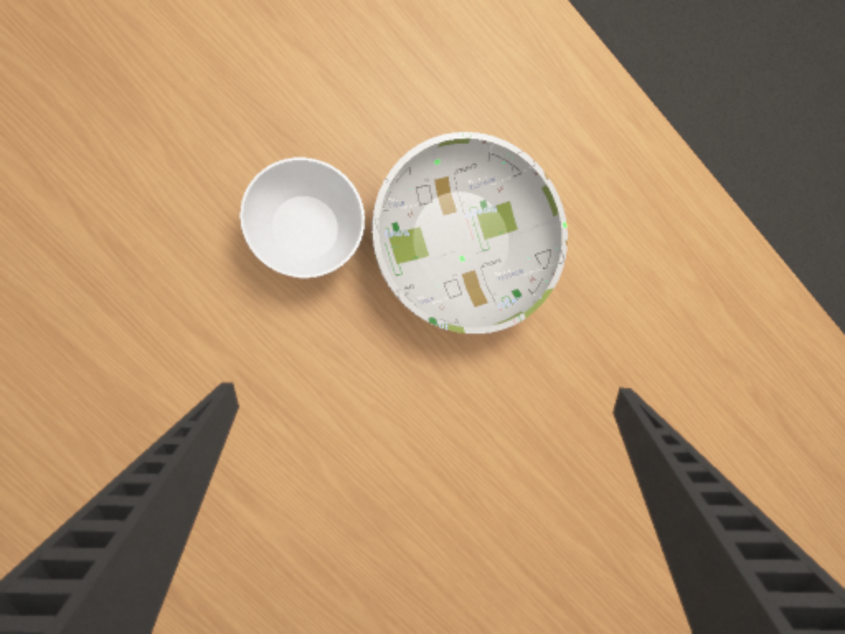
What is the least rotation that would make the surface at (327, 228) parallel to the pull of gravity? 90°.
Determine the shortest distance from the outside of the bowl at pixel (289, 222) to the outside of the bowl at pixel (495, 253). 6 mm.
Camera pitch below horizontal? 78°.
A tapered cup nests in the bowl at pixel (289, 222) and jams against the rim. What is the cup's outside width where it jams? 83 mm.
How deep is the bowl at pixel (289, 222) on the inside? 35 mm.
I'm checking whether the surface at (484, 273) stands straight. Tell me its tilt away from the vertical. 89°.
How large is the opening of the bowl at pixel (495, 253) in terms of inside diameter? 146 mm.
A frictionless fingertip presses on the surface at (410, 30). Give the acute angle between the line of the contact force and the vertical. 0°.
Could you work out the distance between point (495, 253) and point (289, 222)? 170 mm.
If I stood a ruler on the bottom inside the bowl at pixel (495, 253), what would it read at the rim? 33 mm.
